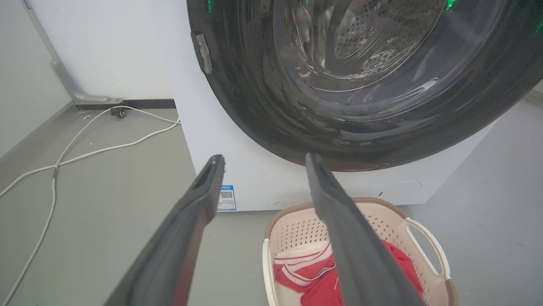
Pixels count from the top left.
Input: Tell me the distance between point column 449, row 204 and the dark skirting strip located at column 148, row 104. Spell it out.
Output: One hundred twenty-nine centimetres.
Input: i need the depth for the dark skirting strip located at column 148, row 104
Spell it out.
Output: One hundred three centimetres.
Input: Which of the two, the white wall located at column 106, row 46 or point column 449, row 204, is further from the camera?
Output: The white wall located at column 106, row 46.
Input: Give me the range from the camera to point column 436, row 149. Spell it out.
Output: Thirty-six centimetres.
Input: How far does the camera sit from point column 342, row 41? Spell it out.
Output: Thirty-two centimetres.
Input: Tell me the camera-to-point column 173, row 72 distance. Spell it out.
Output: Thirty centimetres.
